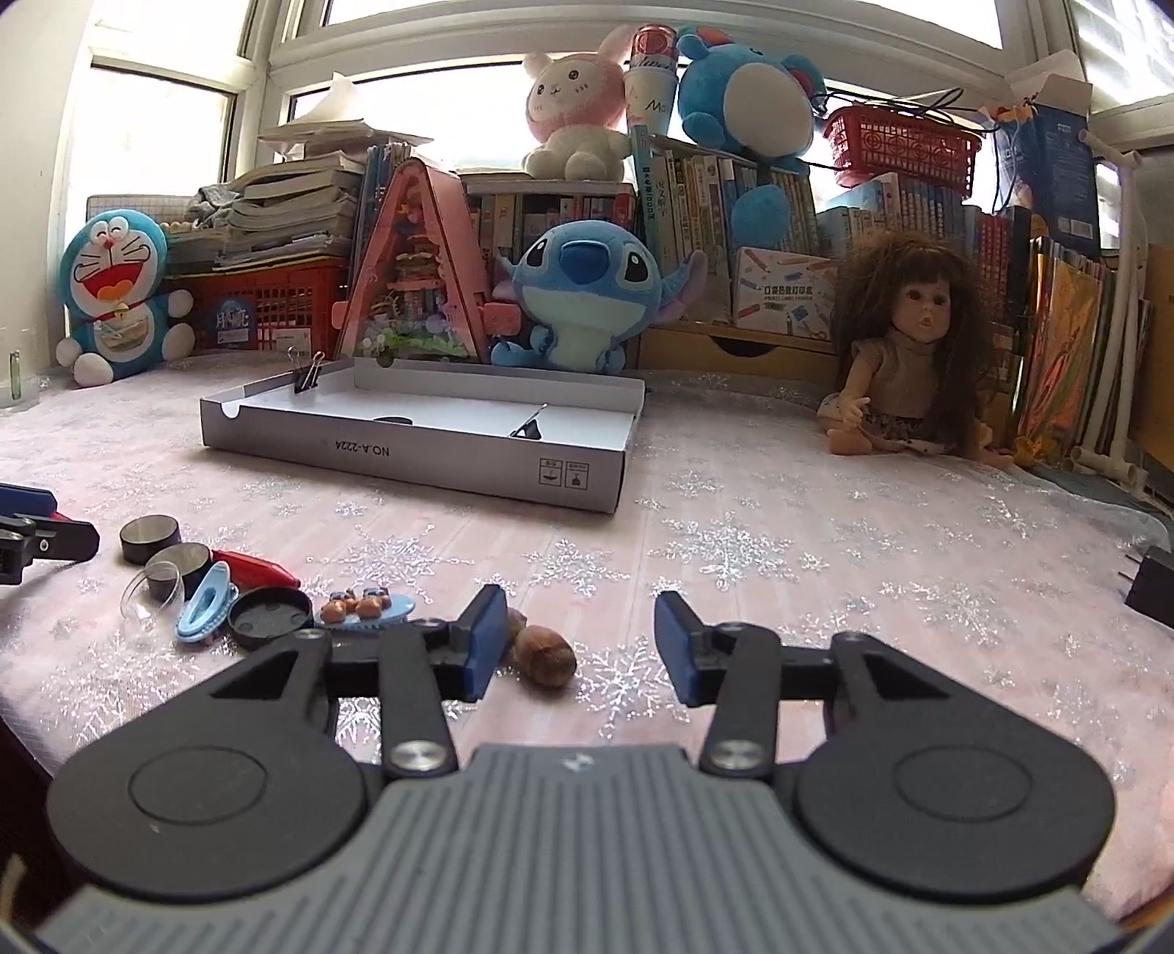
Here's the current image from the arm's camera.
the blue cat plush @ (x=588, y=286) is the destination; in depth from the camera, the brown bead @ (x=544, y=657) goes farther
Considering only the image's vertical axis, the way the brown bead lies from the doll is down.
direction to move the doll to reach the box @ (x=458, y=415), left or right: left
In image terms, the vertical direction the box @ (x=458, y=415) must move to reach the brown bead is down.
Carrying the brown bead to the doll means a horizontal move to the right in the frame.
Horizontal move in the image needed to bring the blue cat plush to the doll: right.
